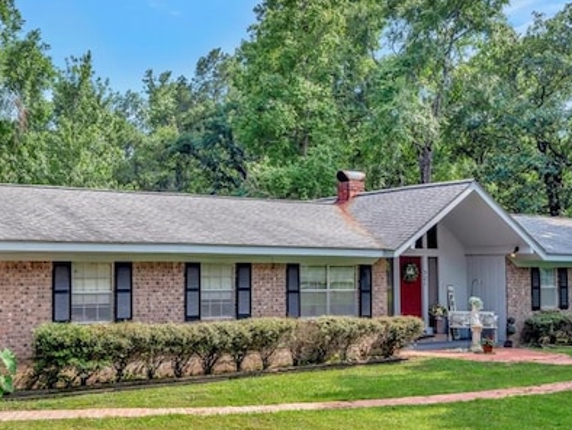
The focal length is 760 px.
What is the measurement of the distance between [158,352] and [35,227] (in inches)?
126

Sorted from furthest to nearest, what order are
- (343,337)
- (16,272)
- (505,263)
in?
1. (505,263)
2. (343,337)
3. (16,272)

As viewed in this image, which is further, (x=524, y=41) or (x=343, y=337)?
(x=524, y=41)

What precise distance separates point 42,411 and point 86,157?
88.5 feet

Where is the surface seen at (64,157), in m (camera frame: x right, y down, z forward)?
(-10.22, -2.65, 34.76)

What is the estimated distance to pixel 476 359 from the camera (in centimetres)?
1714

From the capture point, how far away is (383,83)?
34189 millimetres

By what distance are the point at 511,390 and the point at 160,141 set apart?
37.4m

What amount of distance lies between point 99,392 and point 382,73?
82.5 feet

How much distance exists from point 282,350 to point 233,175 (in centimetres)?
2673

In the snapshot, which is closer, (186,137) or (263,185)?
(263,185)

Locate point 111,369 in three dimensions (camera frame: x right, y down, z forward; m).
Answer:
(-3.21, 2.84, 13.78)

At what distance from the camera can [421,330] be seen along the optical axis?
17.8 meters

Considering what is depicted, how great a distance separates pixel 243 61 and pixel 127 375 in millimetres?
29620

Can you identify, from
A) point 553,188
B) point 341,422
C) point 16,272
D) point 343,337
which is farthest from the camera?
point 553,188

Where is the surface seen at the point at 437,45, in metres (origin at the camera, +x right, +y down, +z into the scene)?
(6.81, -7.61, 34.55)

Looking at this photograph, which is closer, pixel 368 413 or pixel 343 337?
pixel 368 413

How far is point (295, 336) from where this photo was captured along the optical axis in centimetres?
1573

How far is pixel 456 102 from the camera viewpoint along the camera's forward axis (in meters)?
35.4

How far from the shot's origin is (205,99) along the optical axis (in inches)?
2444

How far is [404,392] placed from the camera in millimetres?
12530

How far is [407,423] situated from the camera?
32.5 feet

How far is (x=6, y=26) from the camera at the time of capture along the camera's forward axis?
106ft
